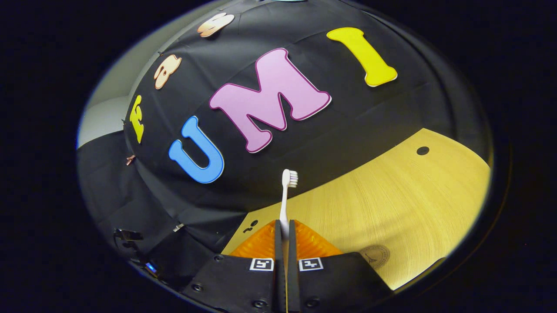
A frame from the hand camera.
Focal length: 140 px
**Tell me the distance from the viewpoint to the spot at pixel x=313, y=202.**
56.3 cm.

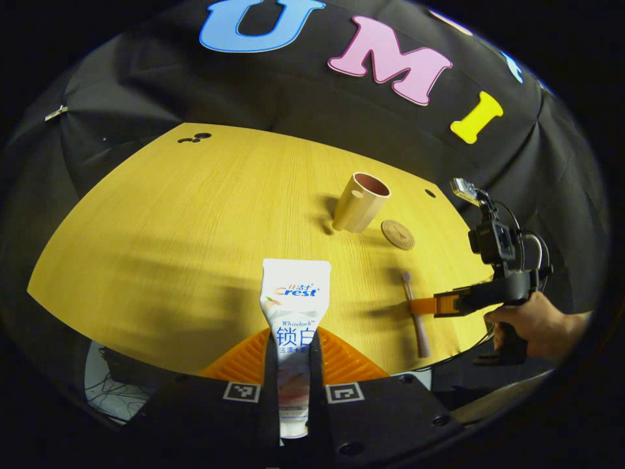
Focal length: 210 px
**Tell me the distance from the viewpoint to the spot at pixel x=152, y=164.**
34.8 cm.

